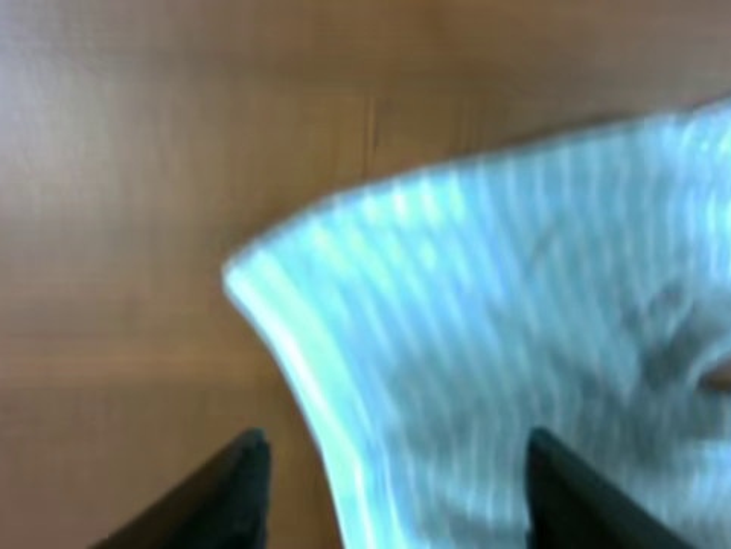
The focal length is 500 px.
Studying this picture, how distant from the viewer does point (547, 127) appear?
0.171m

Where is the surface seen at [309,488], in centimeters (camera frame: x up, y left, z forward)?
(-8.4, 2.2, 19.6)

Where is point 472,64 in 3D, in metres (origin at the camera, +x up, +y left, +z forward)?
(0.070, -0.036, 0.162)

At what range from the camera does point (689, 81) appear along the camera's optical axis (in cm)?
17.5

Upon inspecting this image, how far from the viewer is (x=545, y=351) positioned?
0.196 m

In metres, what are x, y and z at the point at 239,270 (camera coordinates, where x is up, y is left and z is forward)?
(0.001, 0.042, 0.169)

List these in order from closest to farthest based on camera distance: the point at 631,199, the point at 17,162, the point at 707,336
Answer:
1. the point at 17,162
2. the point at 631,199
3. the point at 707,336

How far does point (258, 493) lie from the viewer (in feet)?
0.294

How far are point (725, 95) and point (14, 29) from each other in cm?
23.7

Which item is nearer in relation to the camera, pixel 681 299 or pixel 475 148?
pixel 475 148

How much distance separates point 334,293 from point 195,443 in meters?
0.075

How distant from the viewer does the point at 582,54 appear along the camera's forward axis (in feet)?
0.546

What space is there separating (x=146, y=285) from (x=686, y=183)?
0.663 ft

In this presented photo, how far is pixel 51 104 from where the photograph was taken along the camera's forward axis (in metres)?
0.149

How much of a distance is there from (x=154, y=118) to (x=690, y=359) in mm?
231

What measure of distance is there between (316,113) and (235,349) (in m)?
0.085

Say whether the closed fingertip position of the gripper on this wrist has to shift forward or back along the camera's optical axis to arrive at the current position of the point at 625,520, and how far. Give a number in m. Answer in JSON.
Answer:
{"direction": "back", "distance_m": 0.037}

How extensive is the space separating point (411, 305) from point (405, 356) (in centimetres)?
2.0

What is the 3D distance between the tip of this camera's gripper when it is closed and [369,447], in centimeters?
10.6

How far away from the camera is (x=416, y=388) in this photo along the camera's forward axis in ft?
0.627

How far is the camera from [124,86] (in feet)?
0.492

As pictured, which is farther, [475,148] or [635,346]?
[635,346]

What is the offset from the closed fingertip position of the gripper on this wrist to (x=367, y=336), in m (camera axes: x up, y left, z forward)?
(0.011, 0.005, 0.087)

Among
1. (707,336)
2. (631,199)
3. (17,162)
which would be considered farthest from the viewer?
(707,336)

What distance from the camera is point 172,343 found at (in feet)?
0.566

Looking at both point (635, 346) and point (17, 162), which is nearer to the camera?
point (17, 162)

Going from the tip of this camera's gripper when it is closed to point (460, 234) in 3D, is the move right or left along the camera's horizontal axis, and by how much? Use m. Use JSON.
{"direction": "right", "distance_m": 0.028}
